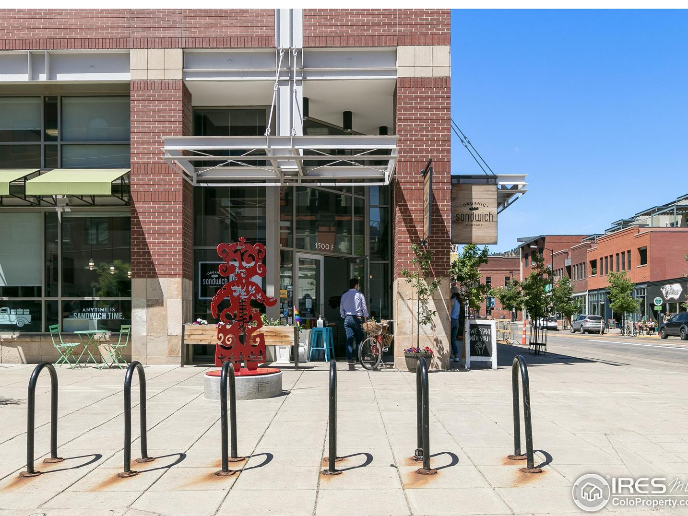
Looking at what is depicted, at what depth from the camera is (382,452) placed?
6523mm

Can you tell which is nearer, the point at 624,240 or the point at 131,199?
the point at 131,199

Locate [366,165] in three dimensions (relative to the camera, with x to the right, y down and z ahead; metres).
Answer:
(0.55, -2.26, 15.16)

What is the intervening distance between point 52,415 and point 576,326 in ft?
177

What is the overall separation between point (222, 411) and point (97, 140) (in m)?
11.6

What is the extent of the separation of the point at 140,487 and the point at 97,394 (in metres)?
5.57

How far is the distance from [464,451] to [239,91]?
37.6 ft

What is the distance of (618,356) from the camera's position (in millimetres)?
21552

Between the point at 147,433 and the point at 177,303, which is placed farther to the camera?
the point at 177,303

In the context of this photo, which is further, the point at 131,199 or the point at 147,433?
the point at 131,199

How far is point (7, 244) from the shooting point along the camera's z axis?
607 inches

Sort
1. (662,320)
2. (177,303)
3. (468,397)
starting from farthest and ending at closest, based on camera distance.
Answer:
(662,320), (177,303), (468,397)

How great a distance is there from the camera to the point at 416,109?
46.6 ft

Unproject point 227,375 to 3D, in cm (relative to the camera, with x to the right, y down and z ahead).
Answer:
(-114, 115, 603)

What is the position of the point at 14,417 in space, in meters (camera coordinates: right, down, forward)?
(-4.49, 2.17, 8.37)

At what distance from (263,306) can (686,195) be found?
68.1 metres

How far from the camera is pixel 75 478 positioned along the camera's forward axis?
562 centimetres

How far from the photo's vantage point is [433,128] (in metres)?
14.2

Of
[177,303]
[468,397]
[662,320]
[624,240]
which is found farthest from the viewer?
[624,240]

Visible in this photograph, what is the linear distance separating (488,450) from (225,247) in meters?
5.61

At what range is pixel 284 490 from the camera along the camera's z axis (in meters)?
5.28

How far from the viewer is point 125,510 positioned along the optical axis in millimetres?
4803

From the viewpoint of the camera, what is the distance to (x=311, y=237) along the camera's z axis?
16762 mm
